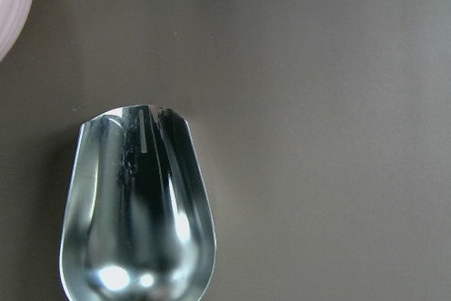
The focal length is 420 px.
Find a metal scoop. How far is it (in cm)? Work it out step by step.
Pixel: (136, 255)
Endpoints: (65, 219), (214, 238)
Size in pixels = sqrt((214 - 65)^2 + (238 - 219)^2) = 150 px
Real size: about 9.8 cm
Depth = focal length * real size / size in pixels = 420 * 9.8 / 150 = 27.4 cm
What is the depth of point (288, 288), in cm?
32.0
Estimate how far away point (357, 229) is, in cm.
32.5
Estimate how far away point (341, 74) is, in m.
0.318
